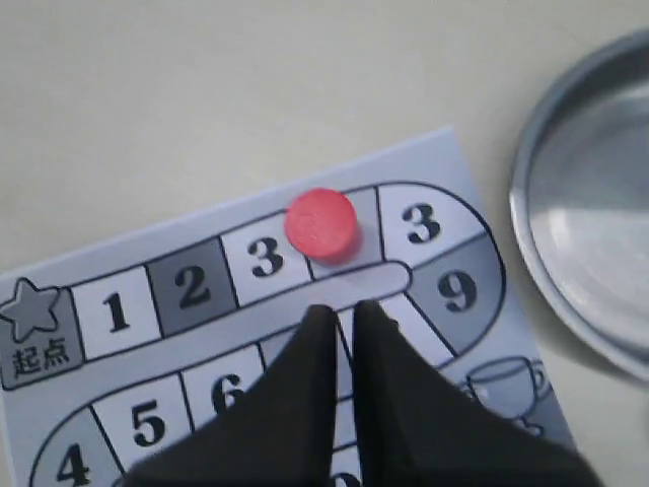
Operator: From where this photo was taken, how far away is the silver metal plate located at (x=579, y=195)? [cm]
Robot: 27.2cm
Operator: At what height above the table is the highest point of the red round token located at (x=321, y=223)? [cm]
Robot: 5.6cm
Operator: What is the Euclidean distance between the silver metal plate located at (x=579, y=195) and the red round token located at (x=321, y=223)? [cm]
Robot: 14.6cm
